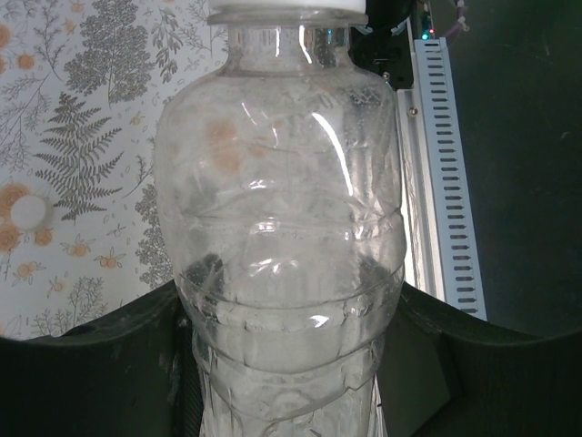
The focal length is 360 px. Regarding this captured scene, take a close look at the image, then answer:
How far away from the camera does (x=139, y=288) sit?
0.366 meters

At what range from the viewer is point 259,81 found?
0.089m

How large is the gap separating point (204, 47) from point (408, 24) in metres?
0.257

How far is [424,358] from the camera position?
76 mm

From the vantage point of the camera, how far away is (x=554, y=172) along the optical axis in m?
0.402

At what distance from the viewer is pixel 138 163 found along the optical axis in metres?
0.398

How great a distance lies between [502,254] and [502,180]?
0.084m

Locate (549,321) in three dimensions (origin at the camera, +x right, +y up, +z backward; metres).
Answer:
(0.270, -0.106, -0.363)

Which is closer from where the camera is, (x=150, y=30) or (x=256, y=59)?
(x=256, y=59)

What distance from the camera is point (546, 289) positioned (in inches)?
14.61

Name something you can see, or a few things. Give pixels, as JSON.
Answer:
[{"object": "clear bottle", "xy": [282, 209]}]

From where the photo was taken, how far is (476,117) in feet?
1.366

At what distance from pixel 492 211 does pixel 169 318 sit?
0.395 m

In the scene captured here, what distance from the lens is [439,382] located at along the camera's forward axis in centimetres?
6.8

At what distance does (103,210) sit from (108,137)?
3.38 inches

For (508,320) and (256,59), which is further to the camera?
(508,320)

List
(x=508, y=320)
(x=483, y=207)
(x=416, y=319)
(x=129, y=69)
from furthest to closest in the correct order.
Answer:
(x=129, y=69)
(x=483, y=207)
(x=508, y=320)
(x=416, y=319)

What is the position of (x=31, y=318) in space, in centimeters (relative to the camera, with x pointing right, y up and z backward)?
(-26.1, -10.1, -35.9)
